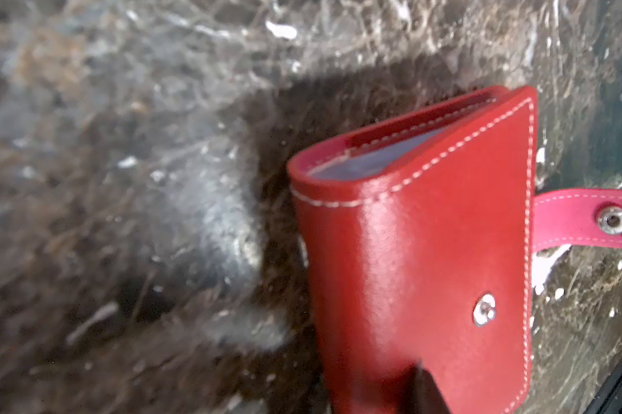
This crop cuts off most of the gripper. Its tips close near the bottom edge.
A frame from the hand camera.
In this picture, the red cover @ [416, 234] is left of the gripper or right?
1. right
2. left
1
